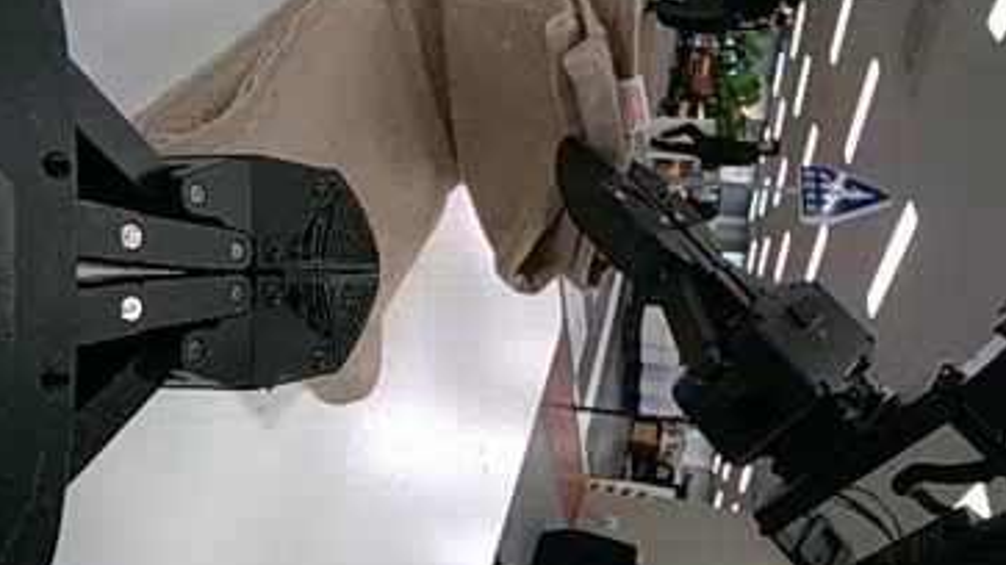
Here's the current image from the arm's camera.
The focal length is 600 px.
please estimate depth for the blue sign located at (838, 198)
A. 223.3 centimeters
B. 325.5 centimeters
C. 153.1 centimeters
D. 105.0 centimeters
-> B. 325.5 centimeters
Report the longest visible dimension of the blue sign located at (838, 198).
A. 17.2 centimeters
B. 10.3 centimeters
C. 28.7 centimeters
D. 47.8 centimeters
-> D. 47.8 centimeters
